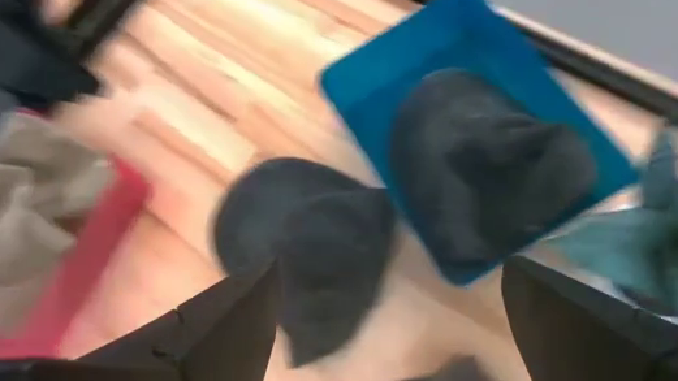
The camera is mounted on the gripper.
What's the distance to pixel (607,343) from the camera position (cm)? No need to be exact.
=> 7cm
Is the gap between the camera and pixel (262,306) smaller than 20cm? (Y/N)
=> Y
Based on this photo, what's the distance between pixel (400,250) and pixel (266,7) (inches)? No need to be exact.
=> 15in
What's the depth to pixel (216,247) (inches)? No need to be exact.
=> 17in
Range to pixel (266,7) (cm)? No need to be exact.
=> 57cm
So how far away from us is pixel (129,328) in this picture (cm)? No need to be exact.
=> 47cm
